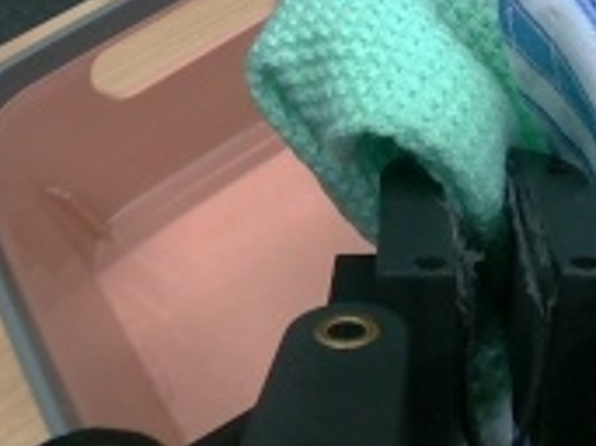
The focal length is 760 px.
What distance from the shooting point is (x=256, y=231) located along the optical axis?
32.4cm

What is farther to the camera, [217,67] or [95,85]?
[217,67]

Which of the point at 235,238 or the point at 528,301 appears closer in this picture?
the point at 528,301

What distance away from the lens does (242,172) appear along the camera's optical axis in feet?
1.121

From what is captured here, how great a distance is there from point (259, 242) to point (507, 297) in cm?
22.9

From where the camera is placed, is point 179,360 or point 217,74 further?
point 217,74

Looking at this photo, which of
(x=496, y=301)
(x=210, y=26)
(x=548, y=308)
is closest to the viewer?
(x=548, y=308)

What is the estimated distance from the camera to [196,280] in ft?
1.045

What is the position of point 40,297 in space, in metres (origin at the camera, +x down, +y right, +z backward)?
(0.023, -0.079, -0.252)

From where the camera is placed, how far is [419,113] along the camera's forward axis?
0.091 meters

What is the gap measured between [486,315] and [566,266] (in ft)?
0.078

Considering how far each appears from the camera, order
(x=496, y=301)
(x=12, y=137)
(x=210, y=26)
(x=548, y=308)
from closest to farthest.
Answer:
1. (x=548, y=308)
2. (x=496, y=301)
3. (x=12, y=137)
4. (x=210, y=26)

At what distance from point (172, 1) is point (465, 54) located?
0.718ft

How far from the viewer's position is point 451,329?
8.0 cm

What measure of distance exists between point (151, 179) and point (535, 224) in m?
0.272

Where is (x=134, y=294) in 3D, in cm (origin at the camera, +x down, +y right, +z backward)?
(2.9, -6.5, -32.2)

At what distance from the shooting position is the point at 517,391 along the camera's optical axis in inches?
3.50

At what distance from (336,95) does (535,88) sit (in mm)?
25

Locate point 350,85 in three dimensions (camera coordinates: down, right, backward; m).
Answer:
(-0.017, 0.007, -0.093)

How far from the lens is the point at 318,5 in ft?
0.318

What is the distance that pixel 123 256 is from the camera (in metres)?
0.334

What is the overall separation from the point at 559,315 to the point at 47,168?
0.264m

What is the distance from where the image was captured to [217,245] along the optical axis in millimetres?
326
